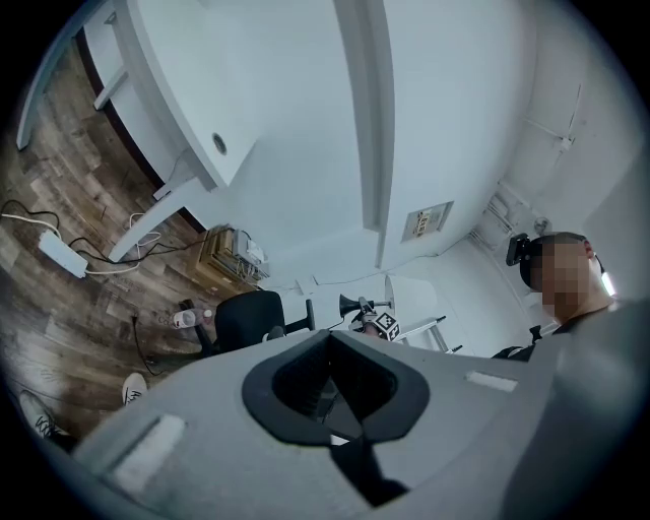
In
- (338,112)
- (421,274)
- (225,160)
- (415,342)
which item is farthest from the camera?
(421,274)

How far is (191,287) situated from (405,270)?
6.853 ft

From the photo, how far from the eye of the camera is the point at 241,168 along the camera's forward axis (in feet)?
2.418

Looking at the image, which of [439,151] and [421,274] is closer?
[439,151]

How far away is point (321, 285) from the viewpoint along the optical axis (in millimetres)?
1803

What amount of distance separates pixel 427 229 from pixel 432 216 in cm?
16.3

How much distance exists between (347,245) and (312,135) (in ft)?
3.197

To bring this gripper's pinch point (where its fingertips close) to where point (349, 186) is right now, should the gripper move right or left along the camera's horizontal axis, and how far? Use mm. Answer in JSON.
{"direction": "right", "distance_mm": 154}

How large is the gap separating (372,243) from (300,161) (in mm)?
1039

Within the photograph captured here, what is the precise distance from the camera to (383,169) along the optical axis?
0.902m

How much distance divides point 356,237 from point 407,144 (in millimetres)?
855

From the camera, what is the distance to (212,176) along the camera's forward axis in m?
0.279

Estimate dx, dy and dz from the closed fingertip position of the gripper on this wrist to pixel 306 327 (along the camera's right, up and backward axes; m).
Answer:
(-0.128, -0.383, -0.756)

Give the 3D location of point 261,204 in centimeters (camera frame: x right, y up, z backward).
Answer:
(-43.0, 33.4, -95.1)

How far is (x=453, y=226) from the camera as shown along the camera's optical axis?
4.855 ft

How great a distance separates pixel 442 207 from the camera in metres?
1.240

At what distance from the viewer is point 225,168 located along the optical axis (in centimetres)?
30.8

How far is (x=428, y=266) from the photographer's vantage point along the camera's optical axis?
1.755 meters

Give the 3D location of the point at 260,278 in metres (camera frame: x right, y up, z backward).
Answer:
(-0.520, -0.190, -1.153)

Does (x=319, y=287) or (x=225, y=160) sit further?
(x=319, y=287)

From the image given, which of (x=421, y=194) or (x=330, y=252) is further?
(x=330, y=252)

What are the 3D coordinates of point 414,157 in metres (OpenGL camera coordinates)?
(0.542, 0.594, -0.774)

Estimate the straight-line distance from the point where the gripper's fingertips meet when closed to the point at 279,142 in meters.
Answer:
0.910

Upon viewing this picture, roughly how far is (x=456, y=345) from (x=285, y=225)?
206.5cm

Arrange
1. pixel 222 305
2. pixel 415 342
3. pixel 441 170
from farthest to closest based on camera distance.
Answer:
1. pixel 415 342
2. pixel 441 170
3. pixel 222 305

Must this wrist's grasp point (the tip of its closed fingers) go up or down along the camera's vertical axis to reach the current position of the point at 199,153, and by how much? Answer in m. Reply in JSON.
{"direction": "up", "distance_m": 0.265}

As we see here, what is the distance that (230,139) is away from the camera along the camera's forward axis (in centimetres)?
34.7
